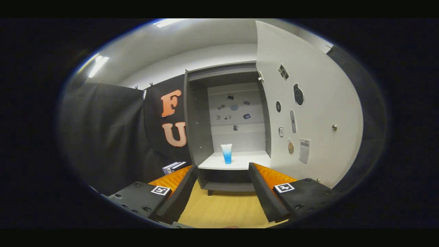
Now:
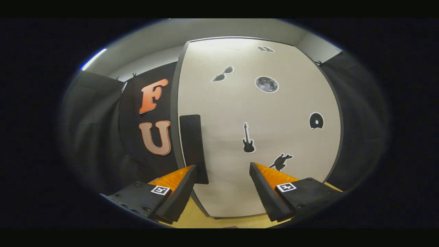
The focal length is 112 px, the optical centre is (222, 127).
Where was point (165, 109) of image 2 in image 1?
[181, 113]
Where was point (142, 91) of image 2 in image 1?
[161, 99]
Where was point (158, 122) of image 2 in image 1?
[177, 123]
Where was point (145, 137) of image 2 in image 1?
[167, 133]
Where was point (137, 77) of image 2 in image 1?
[154, 86]
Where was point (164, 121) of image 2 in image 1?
[181, 122]
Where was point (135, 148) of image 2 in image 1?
[158, 143]
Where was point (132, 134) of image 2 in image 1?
[156, 132]
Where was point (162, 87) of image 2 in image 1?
[177, 97]
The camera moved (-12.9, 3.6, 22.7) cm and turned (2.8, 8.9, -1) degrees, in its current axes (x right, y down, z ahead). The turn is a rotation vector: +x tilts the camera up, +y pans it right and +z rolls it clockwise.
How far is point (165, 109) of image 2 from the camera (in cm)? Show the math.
Same point in image 1: (181, 113)
Lens distortion: too large to triangulate
Estimated depth ≈ 73.7 cm
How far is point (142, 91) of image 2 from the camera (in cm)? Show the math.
Same point in image 1: (161, 99)
Lens distortion: too large to triangulate
Estimated depth ≈ 78.2 cm
